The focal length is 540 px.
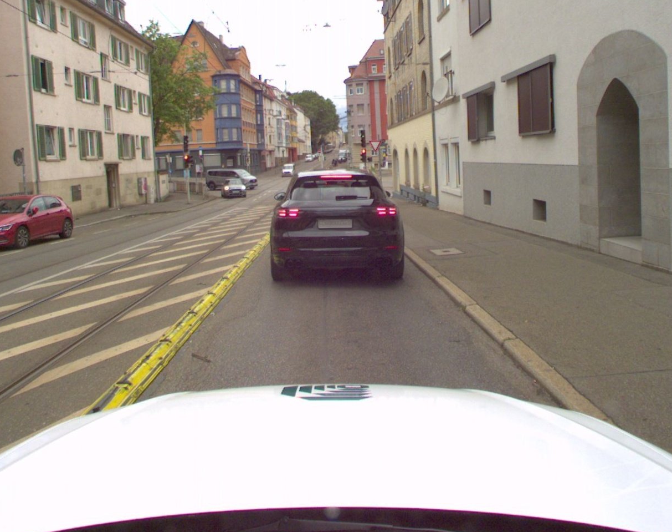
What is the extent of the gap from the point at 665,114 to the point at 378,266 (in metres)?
4.06

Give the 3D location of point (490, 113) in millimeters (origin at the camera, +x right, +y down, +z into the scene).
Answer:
(4206, -4151, 14443)

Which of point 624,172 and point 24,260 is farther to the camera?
point 24,260

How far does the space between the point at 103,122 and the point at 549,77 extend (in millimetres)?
25827

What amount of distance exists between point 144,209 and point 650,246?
27.9m

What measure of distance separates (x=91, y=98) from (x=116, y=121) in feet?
10.2

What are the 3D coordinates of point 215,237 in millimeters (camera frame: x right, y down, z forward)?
(-3333, -802, 14654)

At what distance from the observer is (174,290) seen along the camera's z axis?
7.56m

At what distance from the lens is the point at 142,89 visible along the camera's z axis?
114 ft

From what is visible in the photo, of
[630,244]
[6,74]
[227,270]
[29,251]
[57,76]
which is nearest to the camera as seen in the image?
[630,244]

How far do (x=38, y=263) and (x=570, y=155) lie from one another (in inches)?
421

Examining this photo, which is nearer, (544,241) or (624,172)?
(624,172)

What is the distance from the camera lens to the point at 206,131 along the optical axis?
240ft

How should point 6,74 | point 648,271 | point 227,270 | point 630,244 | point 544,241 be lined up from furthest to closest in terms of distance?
point 6,74
point 544,241
point 227,270
point 630,244
point 648,271

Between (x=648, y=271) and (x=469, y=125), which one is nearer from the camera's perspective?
(x=648, y=271)

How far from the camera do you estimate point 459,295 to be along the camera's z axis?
661 cm

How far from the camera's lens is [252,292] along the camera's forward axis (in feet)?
24.4

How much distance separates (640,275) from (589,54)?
3573 mm

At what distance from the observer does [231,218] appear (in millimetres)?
21532

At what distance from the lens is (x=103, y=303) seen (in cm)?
699

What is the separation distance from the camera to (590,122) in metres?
8.40

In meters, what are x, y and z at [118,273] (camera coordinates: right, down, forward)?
(-3.81, 0.10, 9.36)

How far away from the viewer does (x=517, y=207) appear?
39.5ft
